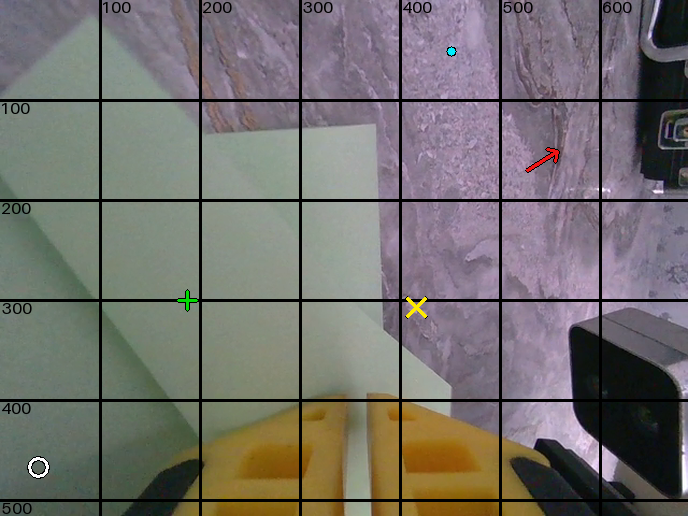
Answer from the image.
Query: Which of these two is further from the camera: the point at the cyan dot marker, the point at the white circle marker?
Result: The point at the cyan dot marker.
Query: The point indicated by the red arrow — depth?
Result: Approximately 0.202 metres.
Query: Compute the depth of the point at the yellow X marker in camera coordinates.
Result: Approximately 0.132 metres.
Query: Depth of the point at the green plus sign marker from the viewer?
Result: Approximately 0.062 metres.
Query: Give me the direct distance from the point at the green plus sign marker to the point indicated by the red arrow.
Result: Approximately 0.196 metres.
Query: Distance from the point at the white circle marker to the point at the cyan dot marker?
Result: Approximately 0.136 metres.
